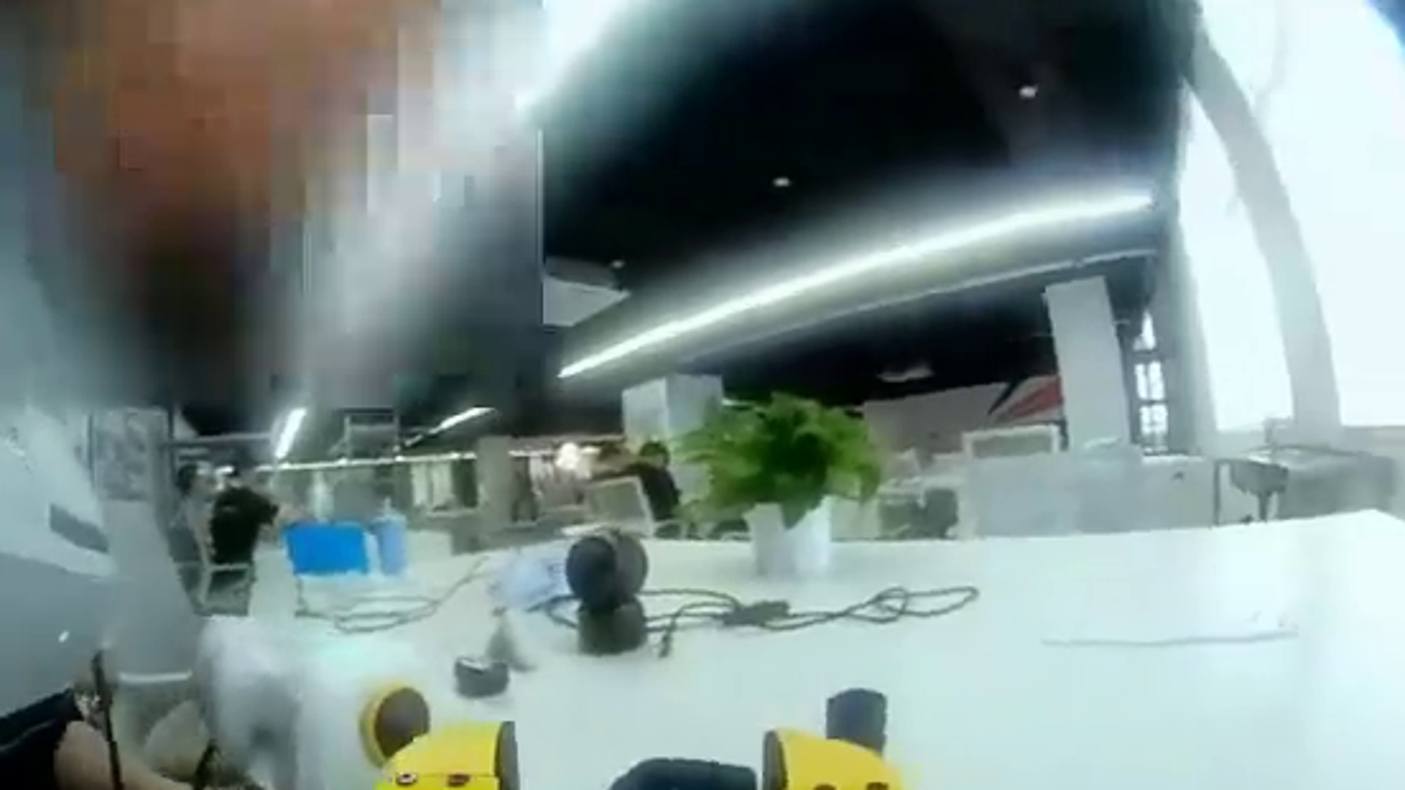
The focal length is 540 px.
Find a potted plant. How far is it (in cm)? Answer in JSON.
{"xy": [776, 457], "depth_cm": 86.3}
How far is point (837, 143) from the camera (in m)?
2.444
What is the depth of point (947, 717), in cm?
32.5
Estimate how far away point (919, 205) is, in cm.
298.5
